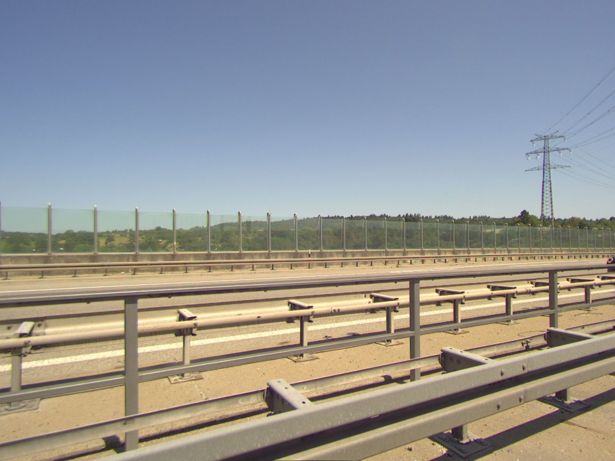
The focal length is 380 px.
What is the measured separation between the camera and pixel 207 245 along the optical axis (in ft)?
75.9

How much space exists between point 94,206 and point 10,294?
940 centimetres

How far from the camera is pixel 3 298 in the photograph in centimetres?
1072

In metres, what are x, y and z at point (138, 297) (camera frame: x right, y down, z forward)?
(-4.67, 1.79, 10.59)

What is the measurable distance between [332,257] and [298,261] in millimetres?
2411

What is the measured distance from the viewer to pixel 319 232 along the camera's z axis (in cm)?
2694

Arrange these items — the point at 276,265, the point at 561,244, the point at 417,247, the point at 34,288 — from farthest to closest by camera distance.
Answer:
the point at 561,244 > the point at 417,247 > the point at 276,265 > the point at 34,288

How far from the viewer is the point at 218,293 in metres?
11.3

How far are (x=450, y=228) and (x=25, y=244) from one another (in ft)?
101

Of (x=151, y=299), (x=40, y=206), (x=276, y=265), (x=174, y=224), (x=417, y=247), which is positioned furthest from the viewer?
(x=417, y=247)

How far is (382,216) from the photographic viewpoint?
3013 centimetres

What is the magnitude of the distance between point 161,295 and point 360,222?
66.1 ft

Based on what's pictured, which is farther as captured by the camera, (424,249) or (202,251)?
(424,249)

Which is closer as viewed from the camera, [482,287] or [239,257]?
[482,287]

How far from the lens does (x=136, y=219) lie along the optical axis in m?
21.3

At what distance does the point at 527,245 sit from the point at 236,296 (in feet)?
126

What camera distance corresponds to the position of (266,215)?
83.4ft

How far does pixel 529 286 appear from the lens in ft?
21.4

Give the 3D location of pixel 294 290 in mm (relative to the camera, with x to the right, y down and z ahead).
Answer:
(-405, 1832, 12055)

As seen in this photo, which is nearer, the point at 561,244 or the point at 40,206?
the point at 40,206

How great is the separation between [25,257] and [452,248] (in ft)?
101

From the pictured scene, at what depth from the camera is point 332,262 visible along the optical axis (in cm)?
2736

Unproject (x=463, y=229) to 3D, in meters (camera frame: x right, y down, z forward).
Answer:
(14.64, -0.07, 35.14)
